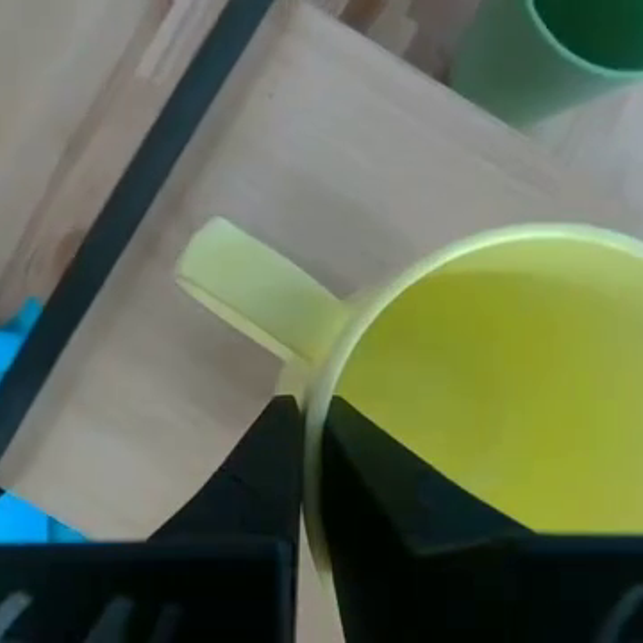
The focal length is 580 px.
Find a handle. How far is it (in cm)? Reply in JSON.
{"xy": [236, 275], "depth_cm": 12.0}
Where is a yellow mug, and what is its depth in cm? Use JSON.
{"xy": [551, 358], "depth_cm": 14.0}
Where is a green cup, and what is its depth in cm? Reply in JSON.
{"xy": [551, 52], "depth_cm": 23.0}
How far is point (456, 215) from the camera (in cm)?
20.1
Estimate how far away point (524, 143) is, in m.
0.202
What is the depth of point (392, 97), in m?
0.200
